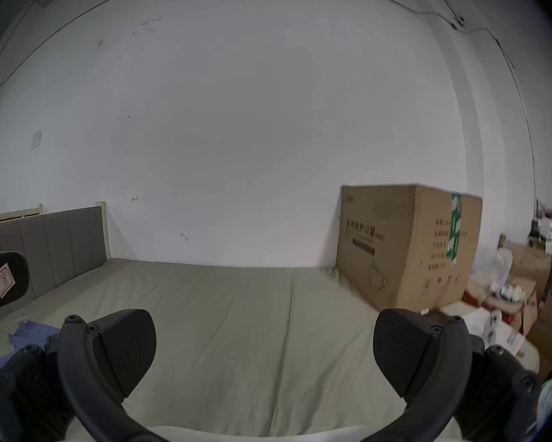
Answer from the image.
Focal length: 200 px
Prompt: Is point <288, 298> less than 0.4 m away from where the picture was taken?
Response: no

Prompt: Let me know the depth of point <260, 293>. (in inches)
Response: Depth: 31.6 in.

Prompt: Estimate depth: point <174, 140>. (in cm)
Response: 96.5 cm or so.

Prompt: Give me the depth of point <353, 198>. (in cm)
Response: Somewhere near 98.5 cm.

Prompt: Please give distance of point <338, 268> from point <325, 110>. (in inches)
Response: Best guess: 37.1 in.

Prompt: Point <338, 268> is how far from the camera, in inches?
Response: The depth is 44.4 in.

